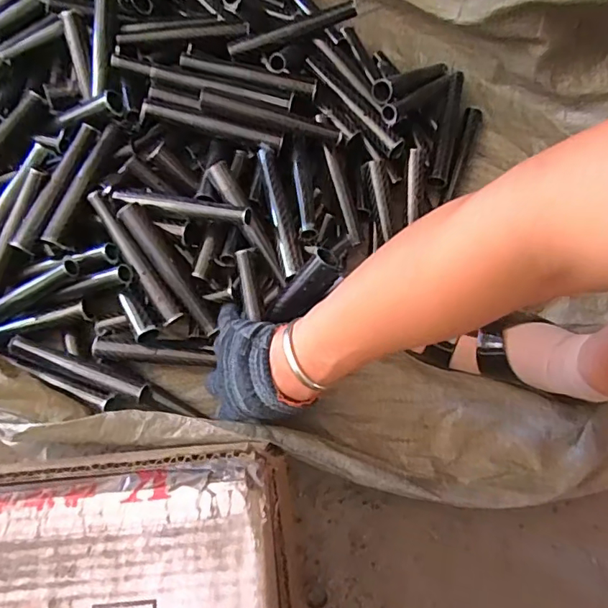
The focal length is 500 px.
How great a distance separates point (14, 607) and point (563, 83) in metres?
0.696

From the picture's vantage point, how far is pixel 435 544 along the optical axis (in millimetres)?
514

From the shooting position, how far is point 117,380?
1.641 ft

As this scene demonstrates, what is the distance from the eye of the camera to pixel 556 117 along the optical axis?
0.633 metres

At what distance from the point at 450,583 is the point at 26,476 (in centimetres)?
41.3

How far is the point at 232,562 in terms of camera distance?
0.235 meters

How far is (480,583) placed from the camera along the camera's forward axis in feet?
1.672

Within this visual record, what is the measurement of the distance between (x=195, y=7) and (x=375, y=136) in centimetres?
28.0

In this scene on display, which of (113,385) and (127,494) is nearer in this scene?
(127,494)

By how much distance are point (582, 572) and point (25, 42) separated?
0.825 meters

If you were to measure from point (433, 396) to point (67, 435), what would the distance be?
0.363 metres

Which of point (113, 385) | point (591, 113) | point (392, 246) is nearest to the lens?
point (392, 246)

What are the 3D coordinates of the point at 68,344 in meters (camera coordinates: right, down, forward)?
(-0.254, 0.044, 0.543)

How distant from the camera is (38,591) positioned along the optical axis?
9.11 inches

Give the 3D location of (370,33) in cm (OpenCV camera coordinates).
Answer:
(8.8, -35.7, 66.5)

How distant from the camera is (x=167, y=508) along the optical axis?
24.1 cm

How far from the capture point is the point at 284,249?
0.500 m

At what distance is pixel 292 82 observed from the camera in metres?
0.546

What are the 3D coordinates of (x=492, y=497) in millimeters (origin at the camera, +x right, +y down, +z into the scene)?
(183, 188, 489)

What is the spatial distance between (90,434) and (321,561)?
259 mm

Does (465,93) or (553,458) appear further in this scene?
(465,93)

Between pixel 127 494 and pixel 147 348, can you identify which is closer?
pixel 127 494

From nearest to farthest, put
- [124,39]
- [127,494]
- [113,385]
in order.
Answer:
[127,494], [113,385], [124,39]
